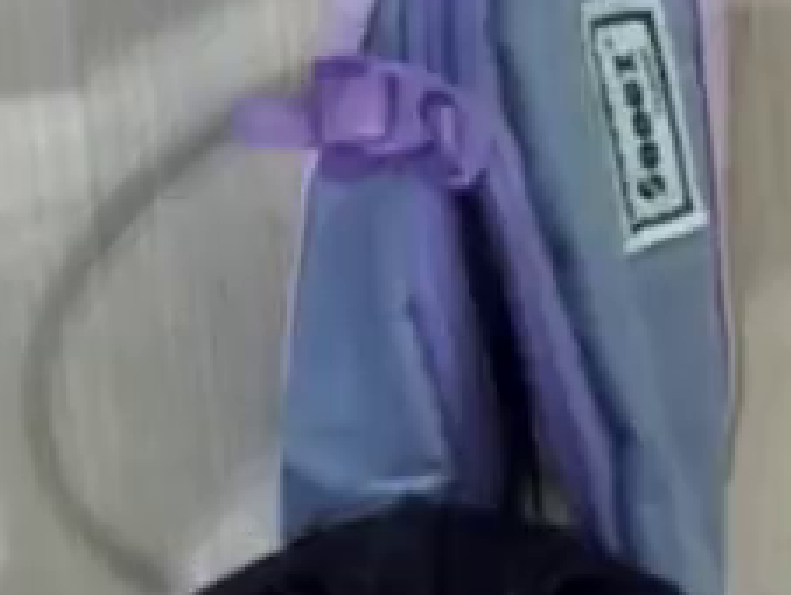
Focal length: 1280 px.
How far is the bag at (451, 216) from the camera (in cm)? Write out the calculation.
Physical size ~ 6.5 cm
Edges: (304, 220), (717, 211)
Size in pixels = sqrt((717 - 304)**2 + (220 - 211)**2) = 413 px
Depth = focal length * physical size / size in pixels = 1280 * 6.5 / 413 = 20.1 cm
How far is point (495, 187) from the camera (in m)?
0.19
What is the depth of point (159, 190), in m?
0.28
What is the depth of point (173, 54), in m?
0.27
